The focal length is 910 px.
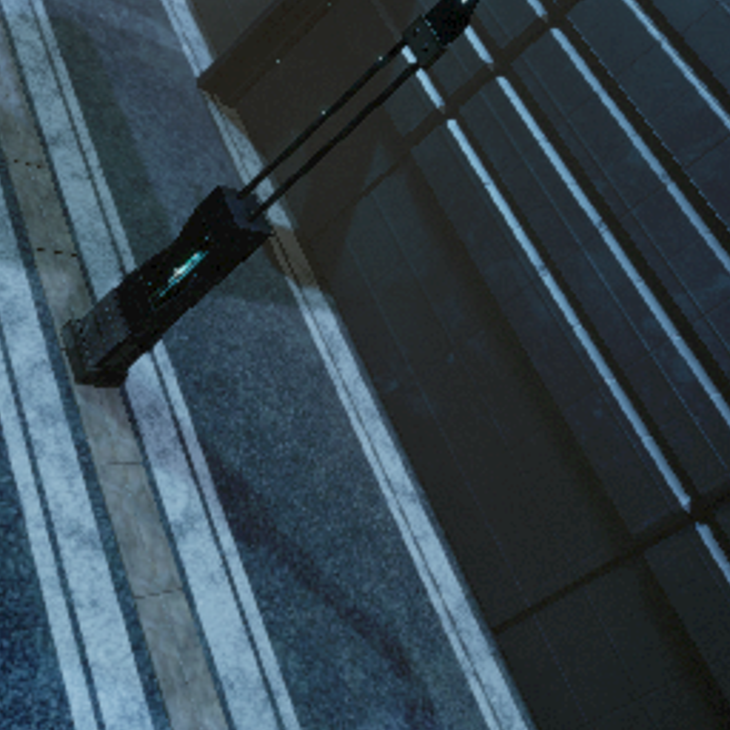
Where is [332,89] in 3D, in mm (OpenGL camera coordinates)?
(-518, 4346, -13782)

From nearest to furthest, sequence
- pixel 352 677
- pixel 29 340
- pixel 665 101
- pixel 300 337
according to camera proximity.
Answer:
1. pixel 29 340
2. pixel 352 677
3. pixel 665 101
4. pixel 300 337

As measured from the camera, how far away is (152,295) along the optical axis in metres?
9.03

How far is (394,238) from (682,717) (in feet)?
22.1

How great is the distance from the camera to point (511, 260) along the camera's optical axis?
38.1 ft

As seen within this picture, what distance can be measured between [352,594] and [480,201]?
16.8 ft

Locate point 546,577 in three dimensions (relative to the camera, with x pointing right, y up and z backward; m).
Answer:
(2.16, -2.43, -11.50)

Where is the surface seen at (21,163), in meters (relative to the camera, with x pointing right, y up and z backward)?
(-3.89, 2.31, -10.09)

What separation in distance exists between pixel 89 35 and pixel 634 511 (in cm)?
971

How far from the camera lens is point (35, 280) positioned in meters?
9.38

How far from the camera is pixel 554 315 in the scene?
11.3m

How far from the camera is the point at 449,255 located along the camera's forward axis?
40.8 ft

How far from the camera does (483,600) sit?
11990mm

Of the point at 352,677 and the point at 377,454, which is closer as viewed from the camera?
the point at 352,677

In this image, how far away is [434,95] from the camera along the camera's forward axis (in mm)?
12450

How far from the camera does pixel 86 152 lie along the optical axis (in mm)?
11136

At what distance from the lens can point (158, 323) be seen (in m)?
8.68

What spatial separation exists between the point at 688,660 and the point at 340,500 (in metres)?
4.13

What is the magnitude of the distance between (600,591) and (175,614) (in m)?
5.10

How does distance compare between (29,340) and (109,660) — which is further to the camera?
(29,340)

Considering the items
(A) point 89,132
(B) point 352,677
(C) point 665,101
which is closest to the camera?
(B) point 352,677

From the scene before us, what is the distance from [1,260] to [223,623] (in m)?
4.12

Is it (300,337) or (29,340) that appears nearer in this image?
(29,340)
